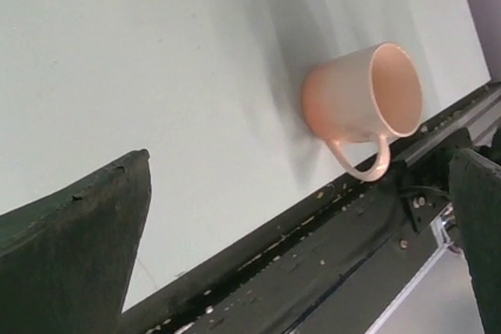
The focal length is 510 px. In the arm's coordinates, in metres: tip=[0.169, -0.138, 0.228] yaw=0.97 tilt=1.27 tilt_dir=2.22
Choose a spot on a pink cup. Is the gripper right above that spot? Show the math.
Pink cup: pixel (361, 98)
Going straight down, the gripper lands at: (32, 195)
Gap right in the picture: about 0.235 m
Gap up in the picture: about 0.091 m
Picture right, in the arm's axes = (cos(yaw), sin(yaw)) = (cos(0.97), sin(0.97)) = (0.565, 0.825)
Picture up, in the arm's axes = (-sin(yaw), cos(yaw)) = (-0.825, 0.565)
Move = gap right * picture right + gap up * picture up = 0.235 * (0.565, 0.825) + 0.091 * (-0.825, 0.565) = (0.058, 0.245) m
New position = tip + move = (0.169, -0.138) + (0.058, 0.245) = (0.227, 0.107) m
Length of the move = sqrt(0.058^2 + 0.245^2) = 0.252 m
Lined up (within 0.02 m)? 0.252 >= 0.02, so no
